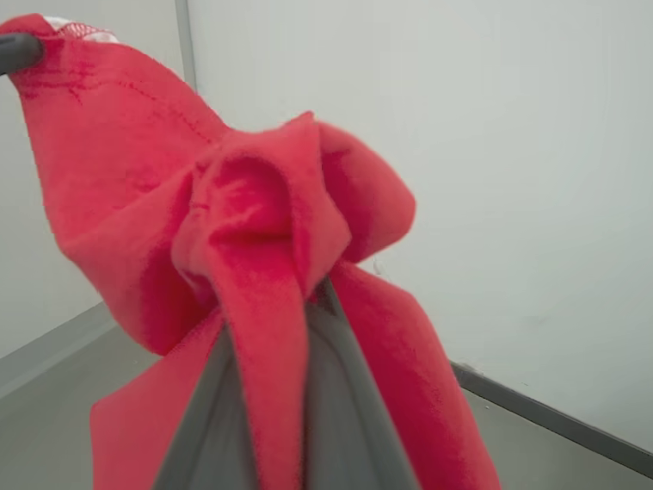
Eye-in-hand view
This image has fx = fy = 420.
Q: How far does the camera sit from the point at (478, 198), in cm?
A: ~71 centimeters
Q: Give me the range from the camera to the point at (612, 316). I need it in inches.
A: ~26 inches
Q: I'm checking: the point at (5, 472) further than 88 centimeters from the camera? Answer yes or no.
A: no
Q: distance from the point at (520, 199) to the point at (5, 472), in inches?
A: ~36 inches
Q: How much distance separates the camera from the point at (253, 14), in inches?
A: ~34 inches
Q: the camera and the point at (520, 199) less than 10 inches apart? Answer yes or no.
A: no
